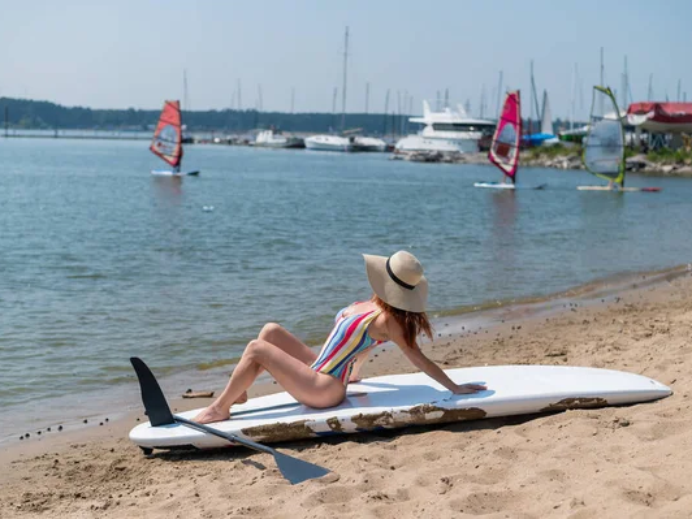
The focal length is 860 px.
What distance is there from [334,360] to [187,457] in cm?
109

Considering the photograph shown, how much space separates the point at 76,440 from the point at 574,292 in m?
8.39

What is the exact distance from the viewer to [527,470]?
4.25 m

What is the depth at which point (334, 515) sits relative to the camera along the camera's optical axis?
3.97 m

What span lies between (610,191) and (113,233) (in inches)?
1046

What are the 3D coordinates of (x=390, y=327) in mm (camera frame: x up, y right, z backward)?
(-410, 272, -5201)

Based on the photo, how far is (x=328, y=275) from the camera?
14.0 meters

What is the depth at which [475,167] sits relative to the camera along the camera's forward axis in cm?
7687

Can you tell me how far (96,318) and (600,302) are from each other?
6419mm

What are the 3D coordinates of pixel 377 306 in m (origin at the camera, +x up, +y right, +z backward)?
(-0.29, 0.20, -5.30)

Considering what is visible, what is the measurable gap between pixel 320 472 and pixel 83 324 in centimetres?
612

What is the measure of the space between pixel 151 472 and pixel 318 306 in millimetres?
6156

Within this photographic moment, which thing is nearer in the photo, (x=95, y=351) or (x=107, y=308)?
(x=95, y=351)

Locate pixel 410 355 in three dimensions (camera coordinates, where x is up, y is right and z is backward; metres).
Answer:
(-0.58, 0.39, -5.19)

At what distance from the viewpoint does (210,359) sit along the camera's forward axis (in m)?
8.46

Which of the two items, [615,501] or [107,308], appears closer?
[615,501]

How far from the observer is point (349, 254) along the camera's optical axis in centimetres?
1703

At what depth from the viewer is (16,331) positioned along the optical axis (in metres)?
9.58

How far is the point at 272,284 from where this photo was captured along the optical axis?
1303cm

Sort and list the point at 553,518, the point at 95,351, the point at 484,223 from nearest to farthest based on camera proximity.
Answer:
the point at 553,518 → the point at 95,351 → the point at 484,223

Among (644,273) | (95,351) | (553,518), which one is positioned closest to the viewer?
(553,518)

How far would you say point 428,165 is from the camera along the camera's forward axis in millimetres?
77723
